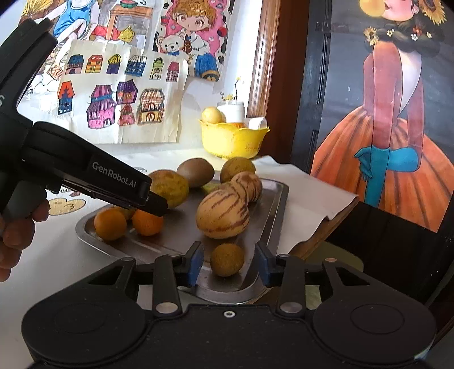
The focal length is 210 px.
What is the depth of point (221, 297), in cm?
13.3
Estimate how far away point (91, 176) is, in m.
0.084
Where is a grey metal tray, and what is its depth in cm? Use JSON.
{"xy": [178, 233], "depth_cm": 22.4}
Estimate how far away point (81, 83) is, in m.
0.353
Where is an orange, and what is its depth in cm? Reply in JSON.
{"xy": [147, 224], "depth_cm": 20.1}
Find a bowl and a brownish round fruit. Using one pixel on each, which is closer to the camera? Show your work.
Bowl: pixel (227, 141), depth ≈ 53.8 cm
Brownish round fruit: pixel (227, 257), depth ≈ 16.5 cm
Compare the depths: 16.5 < 53.8
Closer: brownish round fruit
